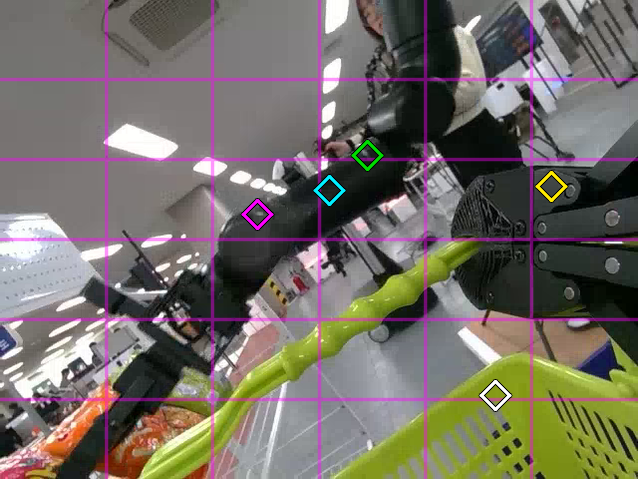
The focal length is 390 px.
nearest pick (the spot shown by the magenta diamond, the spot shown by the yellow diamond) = the spot shown by the yellow diamond
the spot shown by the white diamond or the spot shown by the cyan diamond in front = the spot shown by the white diamond
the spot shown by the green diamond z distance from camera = 46cm
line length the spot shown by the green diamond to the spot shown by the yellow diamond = 32cm
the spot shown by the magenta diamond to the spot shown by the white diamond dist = 29cm
